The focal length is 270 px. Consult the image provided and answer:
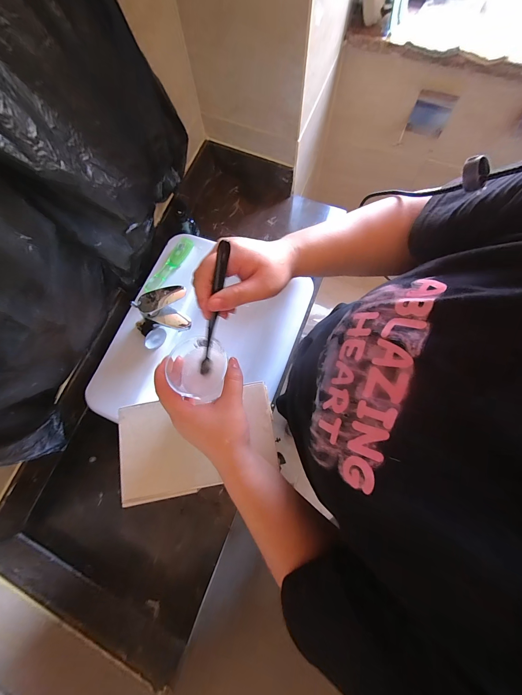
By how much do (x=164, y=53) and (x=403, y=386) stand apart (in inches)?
36.47

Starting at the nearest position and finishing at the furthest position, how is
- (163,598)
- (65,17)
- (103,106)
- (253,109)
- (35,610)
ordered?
(65,17)
(103,106)
(35,610)
(163,598)
(253,109)

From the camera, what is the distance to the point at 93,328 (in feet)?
2.234

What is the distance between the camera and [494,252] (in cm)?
19.3

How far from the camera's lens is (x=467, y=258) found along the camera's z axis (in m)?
0.211

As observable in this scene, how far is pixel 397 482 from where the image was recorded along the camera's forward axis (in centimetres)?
19.1

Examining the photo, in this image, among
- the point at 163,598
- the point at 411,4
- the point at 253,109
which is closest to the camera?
the point at 163,598

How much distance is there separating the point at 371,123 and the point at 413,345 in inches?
48.60

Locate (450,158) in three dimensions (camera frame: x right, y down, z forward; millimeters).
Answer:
(742, -739, 1071)

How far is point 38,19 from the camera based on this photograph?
1.180 feet

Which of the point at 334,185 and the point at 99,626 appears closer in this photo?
the point at 99,626

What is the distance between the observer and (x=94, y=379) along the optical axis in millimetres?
686

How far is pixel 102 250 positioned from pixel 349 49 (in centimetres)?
104.0

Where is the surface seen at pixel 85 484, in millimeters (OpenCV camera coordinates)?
(-451, 352, 703)

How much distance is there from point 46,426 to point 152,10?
3.079 feet

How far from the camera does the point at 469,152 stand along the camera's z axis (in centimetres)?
103.2

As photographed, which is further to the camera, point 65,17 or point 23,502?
point 23,502

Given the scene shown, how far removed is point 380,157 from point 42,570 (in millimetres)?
1707

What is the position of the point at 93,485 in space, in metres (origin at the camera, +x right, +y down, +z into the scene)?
(-0.434, 0.356, 0.708)

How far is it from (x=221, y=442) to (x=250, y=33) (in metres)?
0.838

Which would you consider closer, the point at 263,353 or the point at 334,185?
the point at 263,353

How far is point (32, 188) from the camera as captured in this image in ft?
1.355

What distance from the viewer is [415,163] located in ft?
3.668
